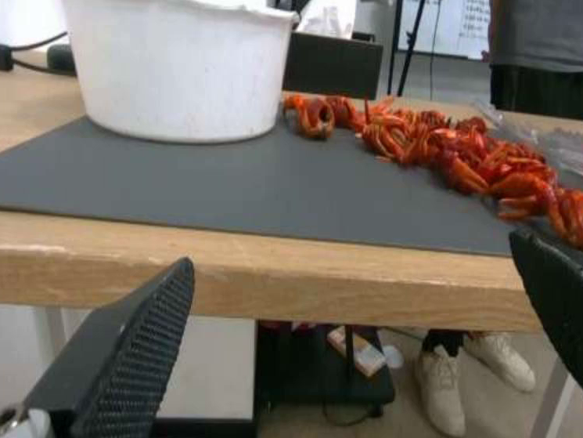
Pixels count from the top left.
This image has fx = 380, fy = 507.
### the spot at pixel (287, 343) further than 200 centimeters from cam
Format: JSON
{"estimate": false}

### I want to know how far the spot at pixel (26, 333) is from the camera. Give it in cm. No need to be exact. Format: JSON
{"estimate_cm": 100}

### How far does the camera sit from the spot at pixel (292, 401), in cm? No need to be exact. Format: JSON
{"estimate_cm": 116}

### Depth of the spot at pixel (37, 412) from the viewer, in cm? No need to be exact. Format: JSON
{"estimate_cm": 7}

### What's the z-distance of the spot at pixel (191, 377) from the camera, in cm? No need to be exact. Format: JSON
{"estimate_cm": 106}

### Which is closer: the spot at pixel (138, 333), the spot at pixel (311, 387)? Format: JSON
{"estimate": "spot at pixel (138, 333)"}

